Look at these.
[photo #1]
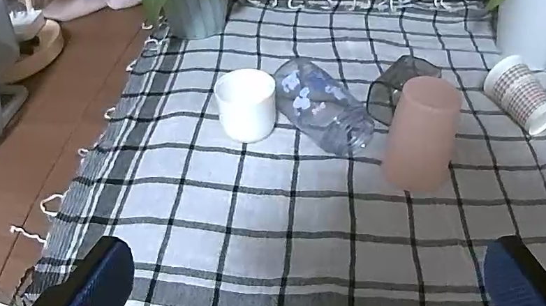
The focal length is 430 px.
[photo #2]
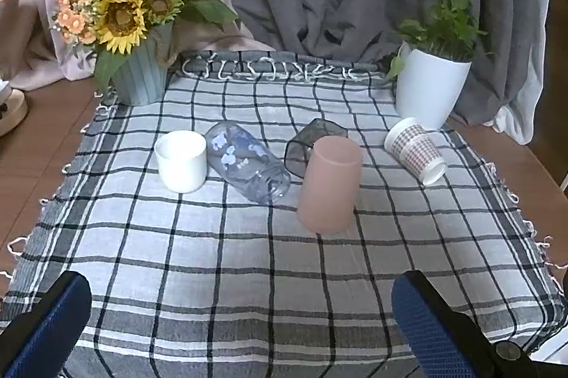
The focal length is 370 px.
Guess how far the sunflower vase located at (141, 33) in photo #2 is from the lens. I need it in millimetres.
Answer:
The sunflower vase located at (141, 33) in photo #2 sits about 506 mm away.
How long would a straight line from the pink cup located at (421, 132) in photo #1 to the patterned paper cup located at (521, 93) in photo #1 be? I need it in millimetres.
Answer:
Roughly 202 mm in a straight line.
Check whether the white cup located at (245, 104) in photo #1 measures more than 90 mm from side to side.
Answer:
No.
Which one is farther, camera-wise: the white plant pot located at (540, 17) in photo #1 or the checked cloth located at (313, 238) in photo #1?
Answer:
The white plant pot is further away.
